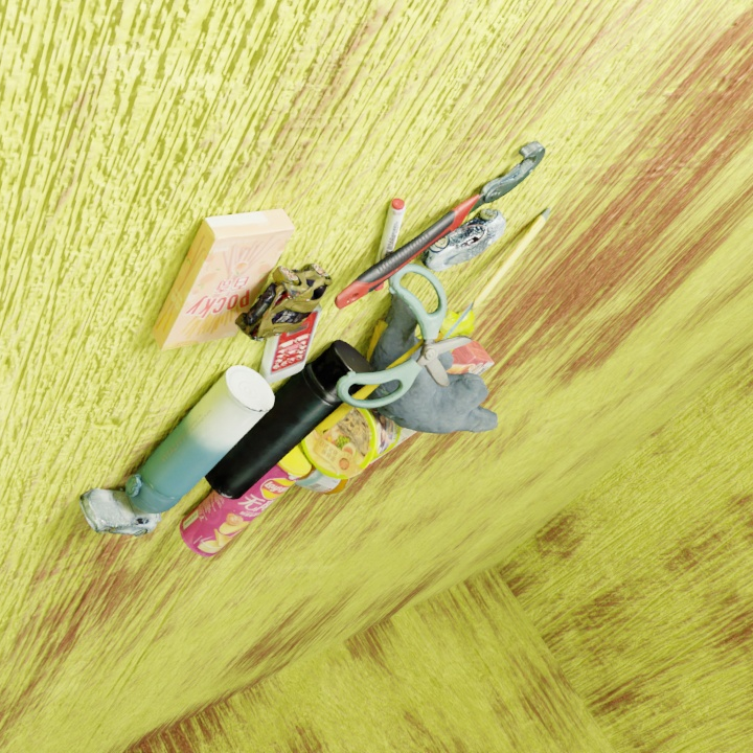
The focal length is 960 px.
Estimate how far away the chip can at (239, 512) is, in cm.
131.4
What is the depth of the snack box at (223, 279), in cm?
86.1
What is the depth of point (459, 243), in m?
1.054
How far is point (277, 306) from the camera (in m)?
0.897
